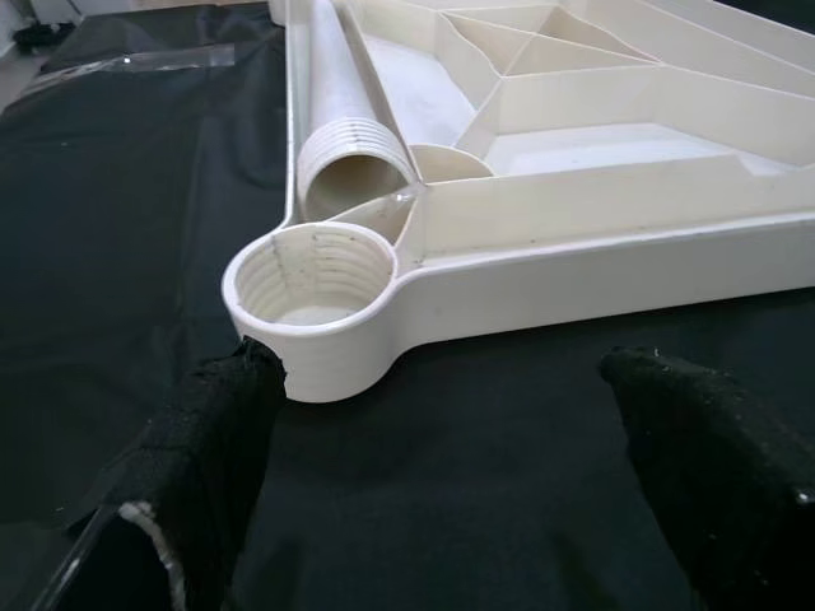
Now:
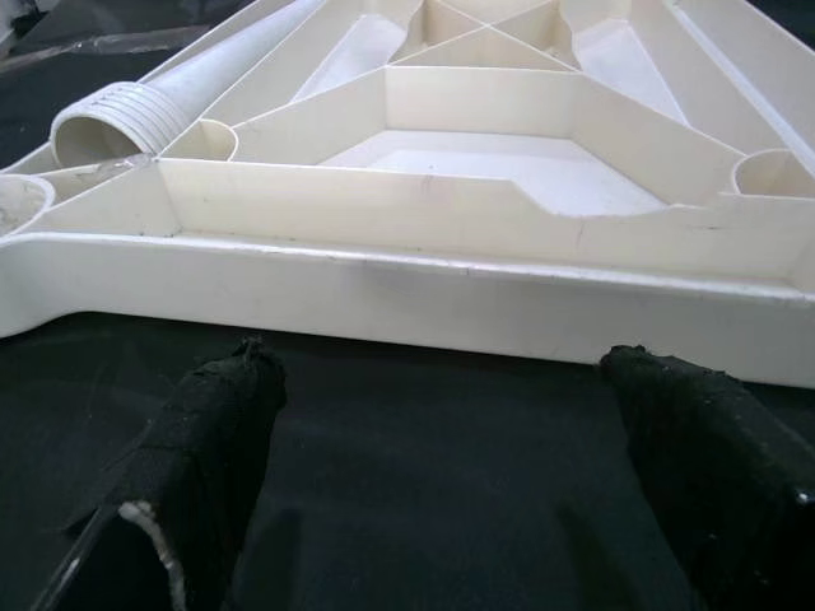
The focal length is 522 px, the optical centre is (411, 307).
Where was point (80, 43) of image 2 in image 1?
[112, 62]
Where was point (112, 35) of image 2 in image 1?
[140, 53]
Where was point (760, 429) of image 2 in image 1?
on the gripper
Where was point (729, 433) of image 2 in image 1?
on the gripper
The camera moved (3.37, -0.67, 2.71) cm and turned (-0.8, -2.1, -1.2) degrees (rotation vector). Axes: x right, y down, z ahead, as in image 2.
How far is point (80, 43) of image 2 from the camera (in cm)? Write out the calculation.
In image 1: (112, 62)
Lens distortion: small
With the camera's turn undone = (112, 62) rotated by (0.8, 2.1, 1.2) degrees = (140, 52)
Shift in x = 140 - 80 = 60 px
Pixels from centre = 140 - 411 = -271 px
Depth = (focal length * move right - pixels from centre * move ahead) / shift = (522 * 3.37 - (-271) * 2.71) / 60 = (1759.14 - (-734.41)) / 60 = 2493.55 / 60 = 41.6 cm
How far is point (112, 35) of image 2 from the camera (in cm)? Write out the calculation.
In image 1: (140, 53)
Lens distortion: small
With the camera's turn undone = (140, 53) rotated by (0.8, 2.1, 1.2) degrees = (167, 43)
Shift in x = 167 - 112 = 55 px
Pixels from centre = 167 - 411 = -244 px
Depth = (focal length * move right - pixels from centre * move ahead) / shift = (522 * 3.37 - (-244) * 2.71) / 55 = (1759.14 - (-661.24)) / 55 = 2420.38 / 55 = 44.0 cm
